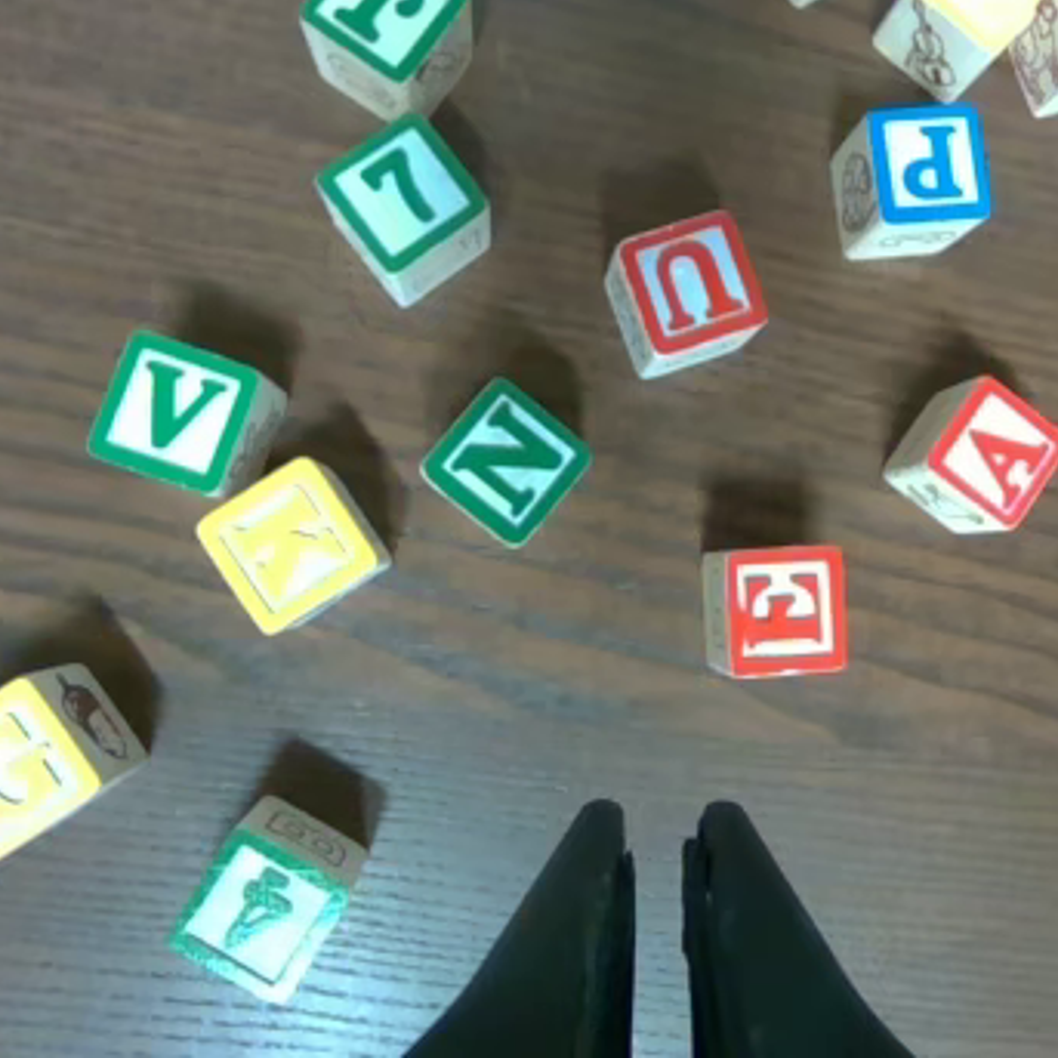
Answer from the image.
**Can you tell how far the green picture cube @ (x=195, y=408) is from the camera in inches? Number only.**
8.8

**Measure the width of the cropped cube @ (x=263, y=914) from the image. Report lengths in inches. Number only.**
1.1

